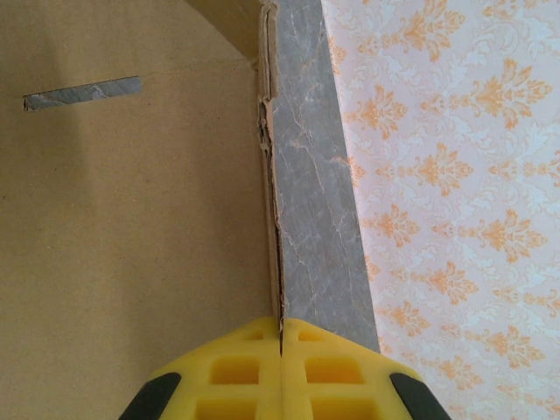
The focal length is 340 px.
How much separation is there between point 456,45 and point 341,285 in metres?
0.279

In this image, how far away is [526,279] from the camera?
354 millimetres

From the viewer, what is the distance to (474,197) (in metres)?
0.357

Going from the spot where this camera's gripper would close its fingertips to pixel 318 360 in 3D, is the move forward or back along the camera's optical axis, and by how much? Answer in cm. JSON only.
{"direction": "back", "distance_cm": 2.2}

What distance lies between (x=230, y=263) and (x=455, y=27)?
1.009 ft

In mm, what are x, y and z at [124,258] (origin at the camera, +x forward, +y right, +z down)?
(161, -75, 24)

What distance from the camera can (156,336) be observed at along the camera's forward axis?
0.524ft

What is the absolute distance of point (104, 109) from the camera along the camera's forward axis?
0.158m

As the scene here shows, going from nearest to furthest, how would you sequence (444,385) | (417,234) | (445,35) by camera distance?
(445,35) < (417,234) < (444,385)

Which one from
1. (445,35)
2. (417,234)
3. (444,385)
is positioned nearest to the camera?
(445,35)

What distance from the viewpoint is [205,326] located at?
150 mm

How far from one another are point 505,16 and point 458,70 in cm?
5.2

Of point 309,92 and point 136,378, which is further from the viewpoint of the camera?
point 309,92

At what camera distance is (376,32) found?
1.168 feet

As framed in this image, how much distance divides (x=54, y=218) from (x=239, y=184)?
0.319 feet

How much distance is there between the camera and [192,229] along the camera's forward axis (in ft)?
0.502

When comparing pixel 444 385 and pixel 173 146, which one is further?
pixel 444 385

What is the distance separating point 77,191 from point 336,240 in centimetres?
28.9

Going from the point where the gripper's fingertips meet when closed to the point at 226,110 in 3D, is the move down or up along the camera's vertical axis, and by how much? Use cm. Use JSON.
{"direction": "up", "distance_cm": 7.6}

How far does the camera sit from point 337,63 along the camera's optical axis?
1.295 feet

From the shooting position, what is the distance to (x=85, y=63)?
0.157 metres

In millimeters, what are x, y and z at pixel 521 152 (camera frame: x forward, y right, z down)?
(315, 221, -51)

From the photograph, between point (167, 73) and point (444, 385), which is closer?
point (167, 73)

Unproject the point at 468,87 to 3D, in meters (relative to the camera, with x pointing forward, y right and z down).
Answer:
(0.322, 0.175, -0.114)

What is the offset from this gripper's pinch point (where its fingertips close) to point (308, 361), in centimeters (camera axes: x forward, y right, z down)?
(-2.3, 0.5, -0.3)

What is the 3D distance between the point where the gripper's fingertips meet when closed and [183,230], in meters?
0.080

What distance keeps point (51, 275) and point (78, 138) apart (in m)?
0.069
